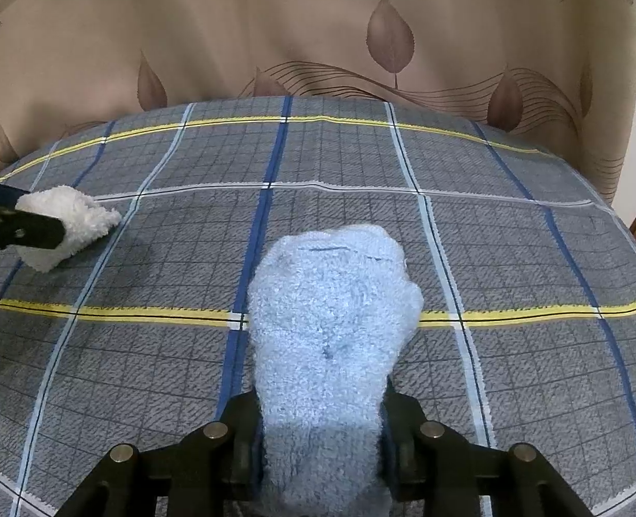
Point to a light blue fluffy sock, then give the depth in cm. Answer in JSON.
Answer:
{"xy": [328, 352], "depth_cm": 9.2}

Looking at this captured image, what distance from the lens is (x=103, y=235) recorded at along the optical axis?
0.176m

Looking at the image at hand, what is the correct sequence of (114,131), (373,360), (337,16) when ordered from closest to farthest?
(373,360)
(337,16)
(114,131)

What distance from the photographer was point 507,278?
0.513ft

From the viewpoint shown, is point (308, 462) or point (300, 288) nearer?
point (308, 462)

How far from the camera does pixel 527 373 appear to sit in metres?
0.116

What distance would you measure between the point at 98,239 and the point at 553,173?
405mm

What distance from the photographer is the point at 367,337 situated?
0.310ft

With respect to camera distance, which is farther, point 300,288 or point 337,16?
point 337,16

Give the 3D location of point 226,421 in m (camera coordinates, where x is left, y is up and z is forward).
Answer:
(0.025, -0.044, 0.076)

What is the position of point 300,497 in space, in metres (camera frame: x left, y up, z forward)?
(0.005, -0.060, 0.063)

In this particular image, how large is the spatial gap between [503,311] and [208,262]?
0.158 m

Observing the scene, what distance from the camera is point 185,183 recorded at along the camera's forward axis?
22.2 cm

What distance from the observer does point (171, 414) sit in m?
0.106

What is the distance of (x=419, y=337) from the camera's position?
0.133m

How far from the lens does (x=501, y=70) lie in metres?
0.278

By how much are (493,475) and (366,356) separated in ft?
0.168

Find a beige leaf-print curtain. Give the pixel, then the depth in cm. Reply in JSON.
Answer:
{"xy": [324, 31], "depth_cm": 26.6}

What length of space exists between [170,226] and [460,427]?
19.4 cm
